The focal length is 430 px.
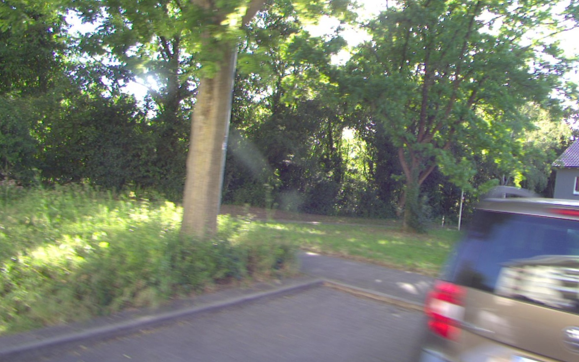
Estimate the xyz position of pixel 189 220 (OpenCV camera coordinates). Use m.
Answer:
(-1.48, 0.58, 6.62)

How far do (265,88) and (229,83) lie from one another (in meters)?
0.98

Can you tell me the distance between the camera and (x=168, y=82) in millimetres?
20950

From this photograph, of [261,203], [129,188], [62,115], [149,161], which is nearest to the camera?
[62,115]

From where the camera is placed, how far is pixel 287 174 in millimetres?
31951

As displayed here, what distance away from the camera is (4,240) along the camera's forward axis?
15.3 ft

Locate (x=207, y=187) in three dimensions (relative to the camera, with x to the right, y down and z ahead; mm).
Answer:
(-1201, 101, 6623)

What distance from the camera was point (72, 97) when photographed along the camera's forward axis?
16015 mm

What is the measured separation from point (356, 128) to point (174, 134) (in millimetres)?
14841

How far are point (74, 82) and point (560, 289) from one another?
16.4 meters

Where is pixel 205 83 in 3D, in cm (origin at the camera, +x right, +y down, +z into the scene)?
(-122, -139, 669)

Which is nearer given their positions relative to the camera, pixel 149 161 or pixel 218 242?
pixel 218 242

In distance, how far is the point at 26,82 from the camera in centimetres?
2018

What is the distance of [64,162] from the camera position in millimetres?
17140

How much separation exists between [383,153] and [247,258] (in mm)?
24500

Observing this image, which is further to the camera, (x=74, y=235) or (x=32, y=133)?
(x=32, y=133)

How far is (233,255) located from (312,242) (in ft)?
16.0

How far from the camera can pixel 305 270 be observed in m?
7.22

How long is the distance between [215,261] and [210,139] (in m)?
1.86

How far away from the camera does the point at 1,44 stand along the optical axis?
20509 millimetres

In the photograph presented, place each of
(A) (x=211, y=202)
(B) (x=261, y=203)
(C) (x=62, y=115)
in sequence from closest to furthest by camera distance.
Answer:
(A) (x=211, y=202)
(C) (x=62, y=115)
(B) (x=261, y=203)

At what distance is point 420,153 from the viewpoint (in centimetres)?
1840

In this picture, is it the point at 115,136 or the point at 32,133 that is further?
the point at 115,136
